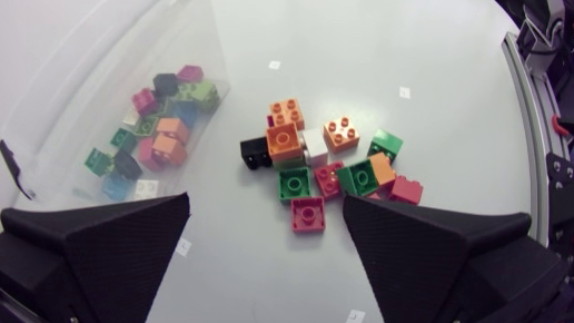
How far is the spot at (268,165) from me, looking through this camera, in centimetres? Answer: 28.6 cm
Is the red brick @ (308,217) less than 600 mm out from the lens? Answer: Yes
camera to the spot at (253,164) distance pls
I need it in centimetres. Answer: 27.7 cm
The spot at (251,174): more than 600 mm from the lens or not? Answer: No
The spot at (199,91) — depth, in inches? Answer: 10.9 in
